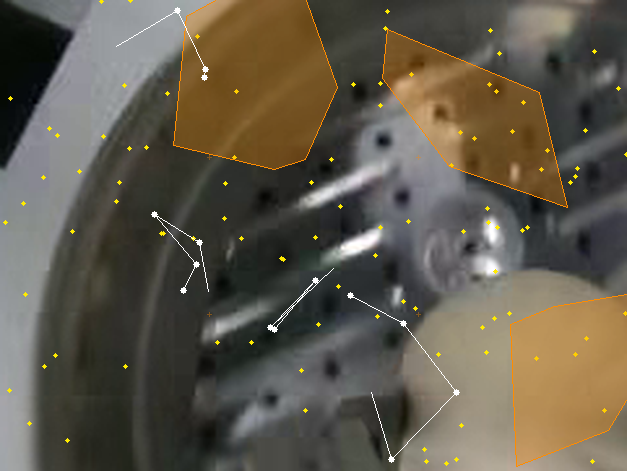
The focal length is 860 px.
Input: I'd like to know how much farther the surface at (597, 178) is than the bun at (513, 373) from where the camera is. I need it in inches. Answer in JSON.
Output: {"answer_in": 3.6}
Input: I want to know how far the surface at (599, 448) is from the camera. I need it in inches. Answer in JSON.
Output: {"answer_in": 8.6}
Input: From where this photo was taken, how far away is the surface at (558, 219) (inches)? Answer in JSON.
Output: {"answer_in": 12.5}
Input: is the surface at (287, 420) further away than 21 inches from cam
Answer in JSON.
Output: {"answer": false}
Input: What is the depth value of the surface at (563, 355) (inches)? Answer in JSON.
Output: {"answer_in": 8.8}
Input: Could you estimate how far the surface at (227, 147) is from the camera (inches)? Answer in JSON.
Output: {"answer_in": 13.1}
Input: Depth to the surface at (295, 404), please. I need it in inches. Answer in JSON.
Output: {"answer_in": 12.9}
